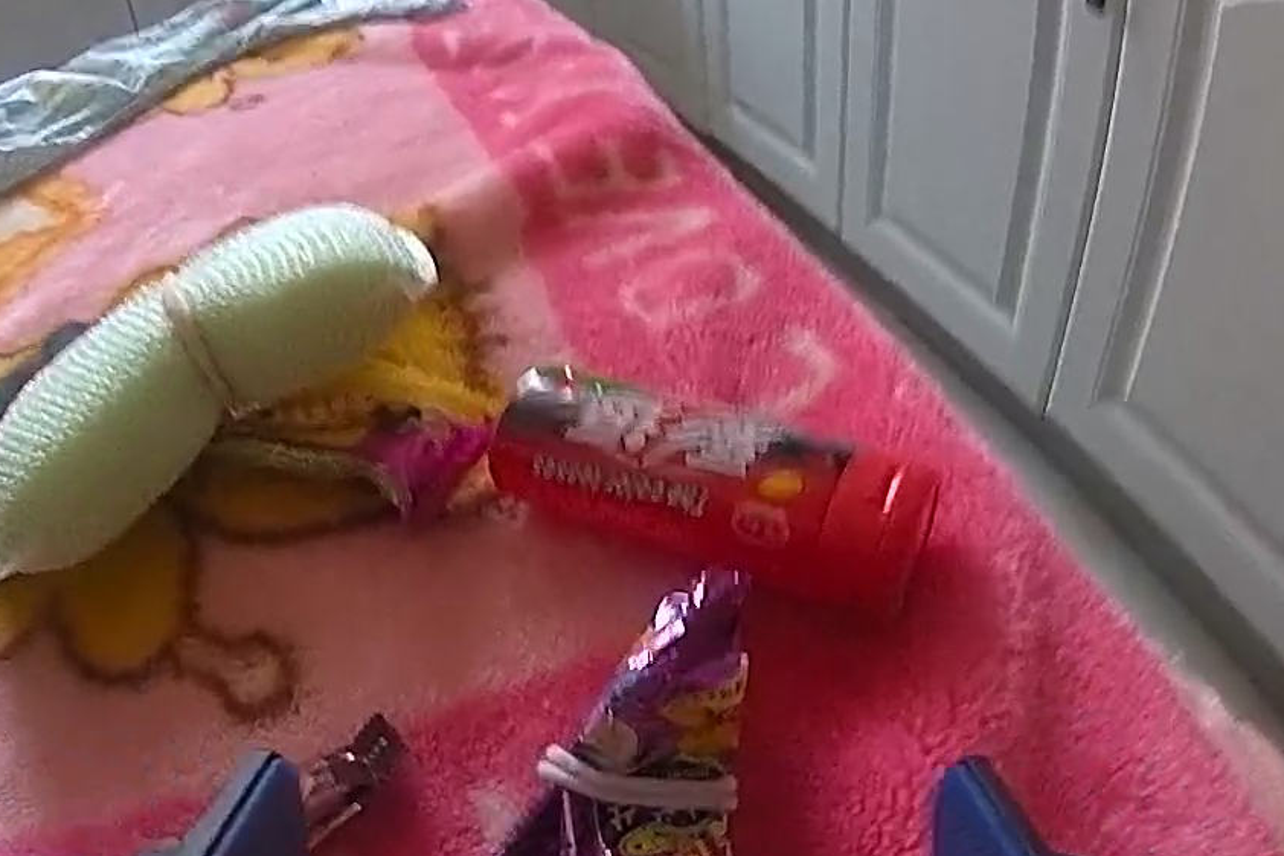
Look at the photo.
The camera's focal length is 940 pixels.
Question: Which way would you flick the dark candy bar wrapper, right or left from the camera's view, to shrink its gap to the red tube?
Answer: right

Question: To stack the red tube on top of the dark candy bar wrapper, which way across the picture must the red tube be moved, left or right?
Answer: left

